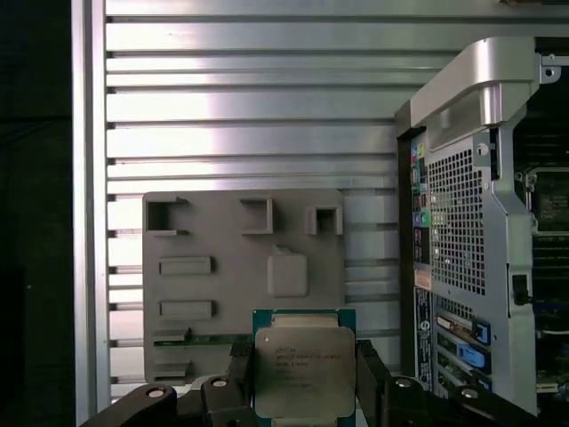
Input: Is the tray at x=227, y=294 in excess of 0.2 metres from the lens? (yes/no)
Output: Yes.
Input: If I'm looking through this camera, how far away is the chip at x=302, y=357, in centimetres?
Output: Estimated at 14.8 centimetres.
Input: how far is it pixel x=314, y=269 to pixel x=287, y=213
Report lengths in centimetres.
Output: I'd say 6.9 centimetres.
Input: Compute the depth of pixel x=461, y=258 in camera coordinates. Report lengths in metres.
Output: Its depth is about 0.285 metres.
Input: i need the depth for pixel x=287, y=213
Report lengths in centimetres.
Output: Looks like 38.8 centimetres.
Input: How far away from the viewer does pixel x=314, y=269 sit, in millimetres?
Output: 388 millimetres.
